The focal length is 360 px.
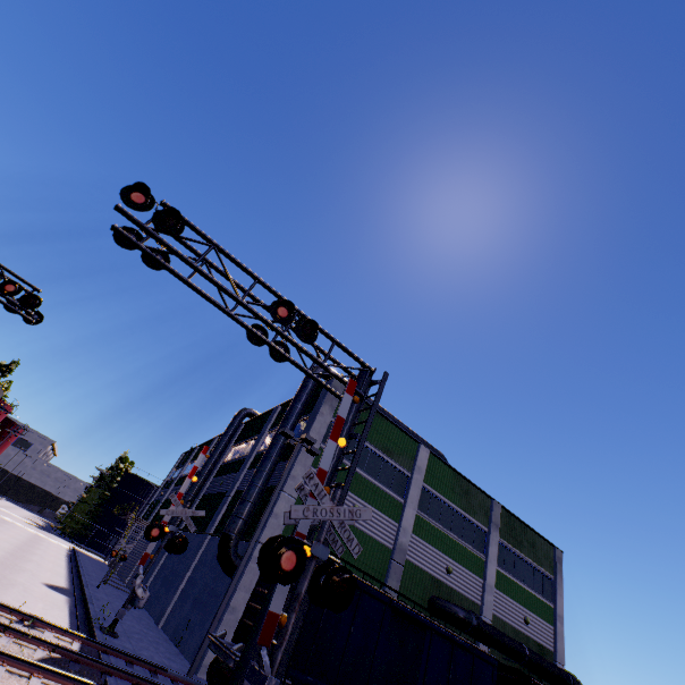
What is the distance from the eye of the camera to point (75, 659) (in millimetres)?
9529

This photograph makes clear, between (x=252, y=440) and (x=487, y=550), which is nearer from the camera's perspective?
(x=487, y=550)

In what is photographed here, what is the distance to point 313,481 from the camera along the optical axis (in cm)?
743

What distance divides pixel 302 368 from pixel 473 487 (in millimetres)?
22566

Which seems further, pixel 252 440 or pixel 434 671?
pixel 252 440

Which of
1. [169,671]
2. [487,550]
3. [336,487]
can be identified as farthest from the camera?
[487,550]

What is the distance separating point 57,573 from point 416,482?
23779 mm

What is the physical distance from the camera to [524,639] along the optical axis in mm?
24921

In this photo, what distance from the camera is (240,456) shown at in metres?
29.3

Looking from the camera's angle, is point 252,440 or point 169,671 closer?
point 169,671

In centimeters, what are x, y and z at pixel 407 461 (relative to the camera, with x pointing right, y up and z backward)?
(435, -806, -2457)

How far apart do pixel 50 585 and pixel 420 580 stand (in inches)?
786

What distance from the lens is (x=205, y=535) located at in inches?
919

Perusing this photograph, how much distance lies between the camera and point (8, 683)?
7108 mm

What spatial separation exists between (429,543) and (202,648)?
46.6 ft

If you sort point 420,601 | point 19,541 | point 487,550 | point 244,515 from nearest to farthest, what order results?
point 244,515 < point 420,601 < point 487,550 < point 19,541

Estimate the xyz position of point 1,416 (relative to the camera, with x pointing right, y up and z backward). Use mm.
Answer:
(-56587, -12567, -59610)

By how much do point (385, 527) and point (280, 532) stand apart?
691 centimetres

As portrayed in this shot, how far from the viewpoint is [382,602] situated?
14489 mm

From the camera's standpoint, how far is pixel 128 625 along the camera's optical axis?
17.0 m

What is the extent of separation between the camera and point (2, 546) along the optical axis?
23041mm

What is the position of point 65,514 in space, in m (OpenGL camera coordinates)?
(-44.24, -27.61, -57.63)

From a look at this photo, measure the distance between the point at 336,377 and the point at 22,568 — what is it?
22244mm
